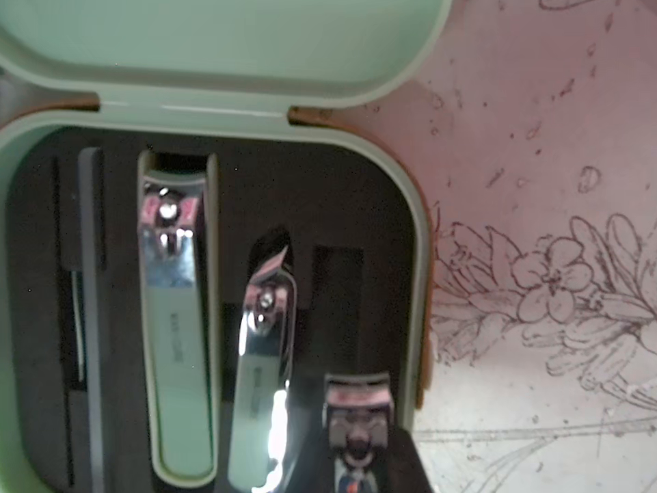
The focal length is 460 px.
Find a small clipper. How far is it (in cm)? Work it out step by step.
Pixel: (259, 429)
Endpoints: (238, 361), (290, 365)
Span in pixels = √((290 - 238)² + (365 - 361)²) = 52 px
True span ≈ 1.3 cm
Distance from the camera = focal length × true span / span in pixels = 460 × 1.3 / 52 = 11.5 cm
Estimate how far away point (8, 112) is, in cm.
12.0
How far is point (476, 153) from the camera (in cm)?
11.8
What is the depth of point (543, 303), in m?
0.124
